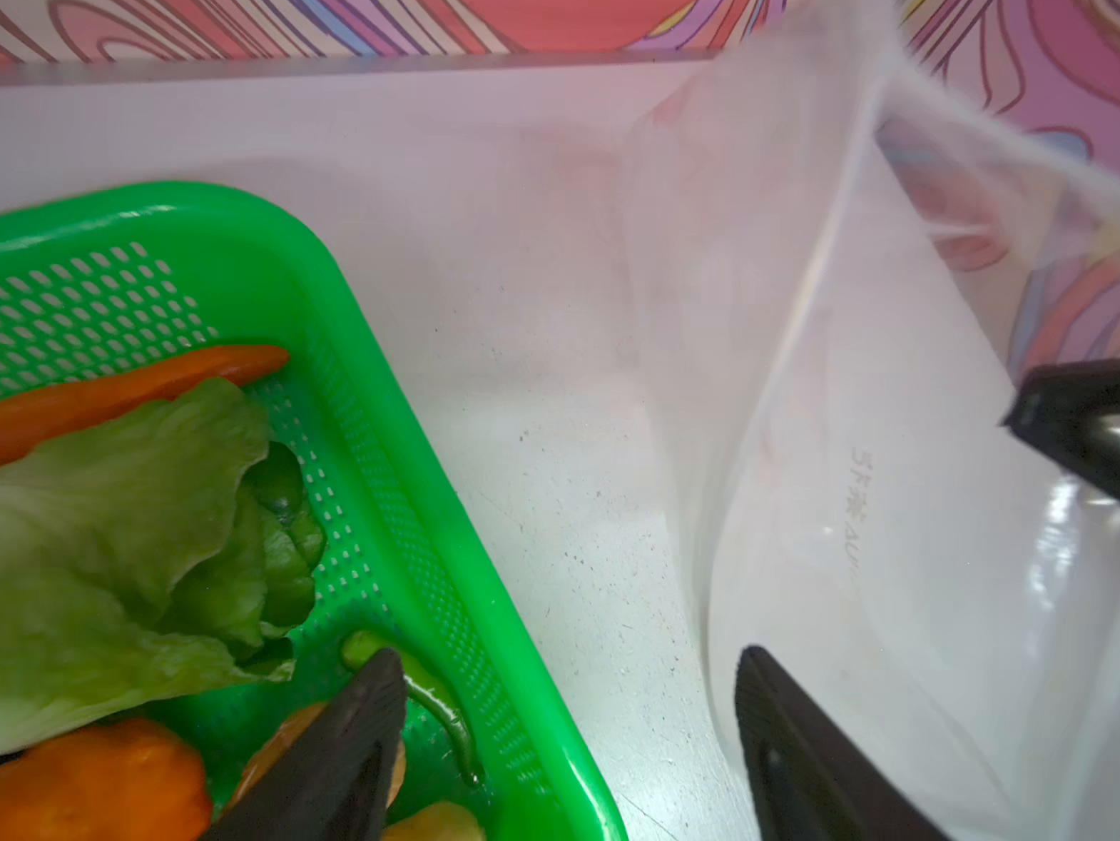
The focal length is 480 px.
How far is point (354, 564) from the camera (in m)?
0.272
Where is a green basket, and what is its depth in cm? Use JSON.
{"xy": [87, 285], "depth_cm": 21.7}
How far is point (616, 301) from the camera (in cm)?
37.8
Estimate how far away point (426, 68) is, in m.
0.410
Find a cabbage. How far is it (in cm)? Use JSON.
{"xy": [48, 622], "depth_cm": 15.3}
